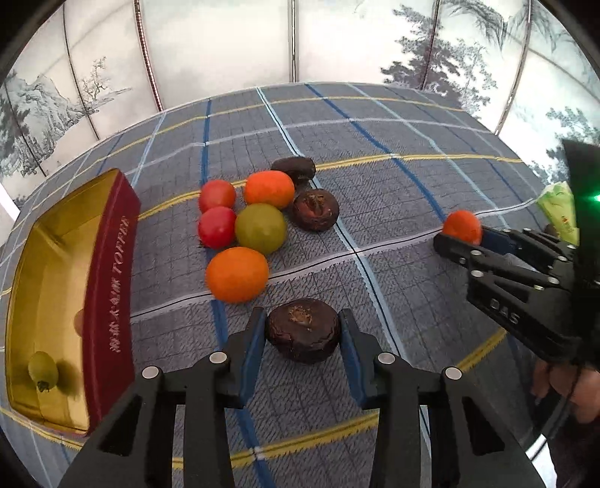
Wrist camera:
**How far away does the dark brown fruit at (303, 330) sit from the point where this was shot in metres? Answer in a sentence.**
From where the picture was taken, the dark brown fruit at (303, 330) is about 0.10m away.

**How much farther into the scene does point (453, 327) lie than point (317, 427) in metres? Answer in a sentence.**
From the viewpoint, point (453, 327) is farther than point (317, 427) by approximately 0.03m.

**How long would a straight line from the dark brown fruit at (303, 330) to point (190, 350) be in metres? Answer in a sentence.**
A string stretched from the dark brown fruit at (303, 330) to point (190, 350) would measure 0.08m.

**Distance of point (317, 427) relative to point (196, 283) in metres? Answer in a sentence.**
Point (196, 283) and point (317, 427) are 0.12m apart.

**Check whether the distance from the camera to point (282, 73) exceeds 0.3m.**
yes

